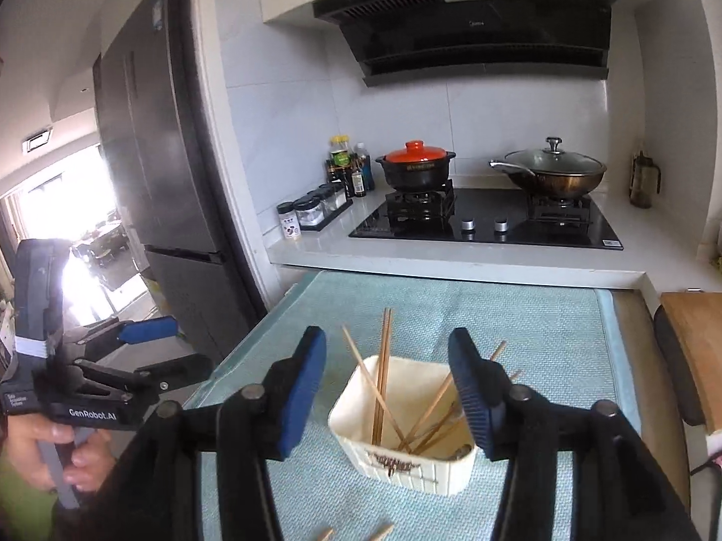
Question: If the centre marker had to be moved to sit on the light-blue towel seen at (563,333), should the marker go left or right?
Answer: right

Question: Which direction, right or left, would a camera pan that heads toward the tall fridge seen at (165,178)?
Answer: left

